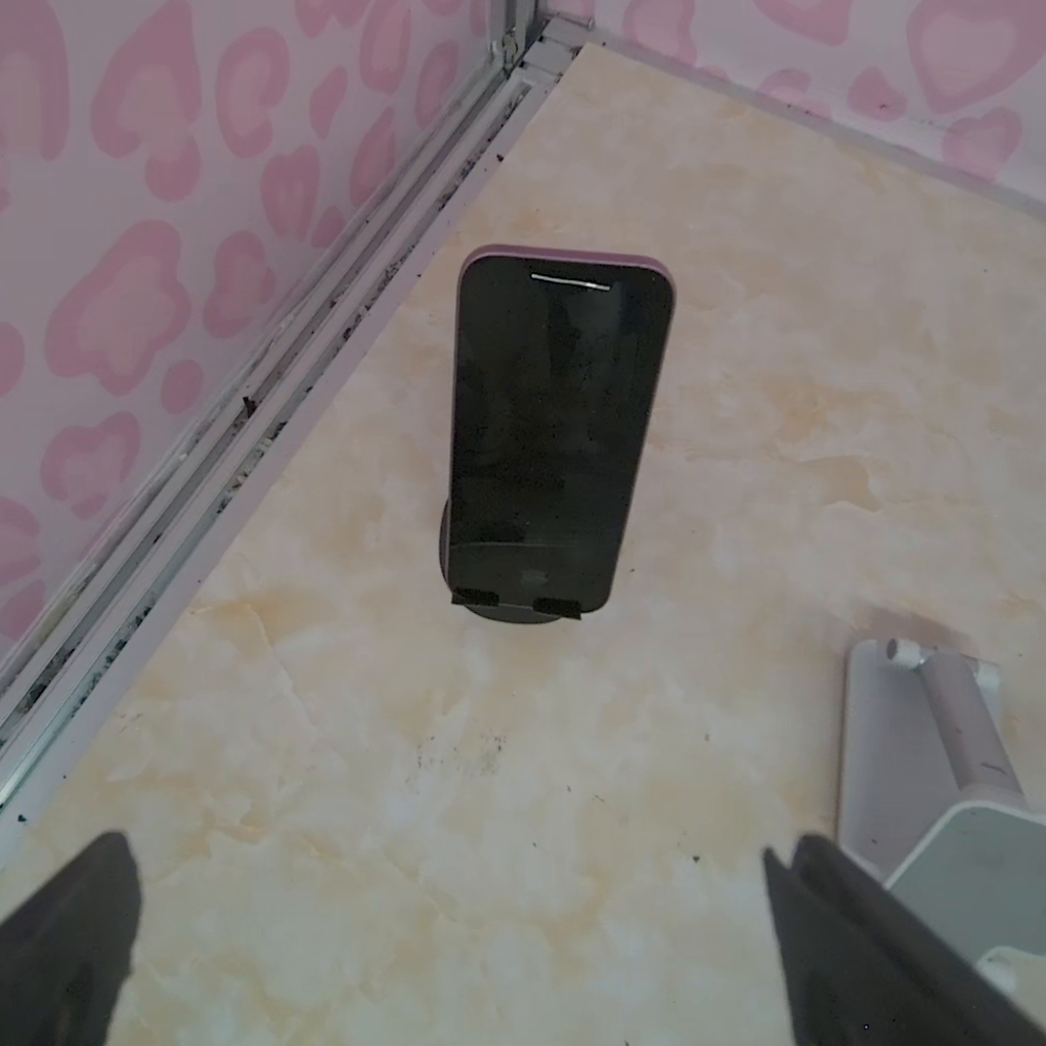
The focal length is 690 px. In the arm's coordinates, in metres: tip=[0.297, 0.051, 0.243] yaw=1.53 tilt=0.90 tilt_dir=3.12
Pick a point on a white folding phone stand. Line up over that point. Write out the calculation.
White folding phone stand: pixel (1002, 876)
Spot straight below the gripper: (456, 840)
Error right in the image: about 0.193 m
Error up in the image: about -0.010 m
Image right, in the arm's axes = (cos(yaw), sin(yaw)) = (cos(1.53), sin(1.53)) = (0.041, 0.999)
Image up, in the arm's axes = (-sin(yaw), cos(yaw)) = (-0.999, 0.041)
Move = error right * image right + error up * image up = 0.193 * (0.041, 0.999) + (-0.010) * (-0.999, 0.041) = (0.018, 0.192) m
Target = tip + move = (0.297, 0.051) + (0.018, 0.192) = (0.315, 0.243) m
Length of the move = sqrt(0.018^2 + 0.192^2) = 0.193 m
Lined up to begin with (within 0.02 m)? 0.193 >= 0.02, so no
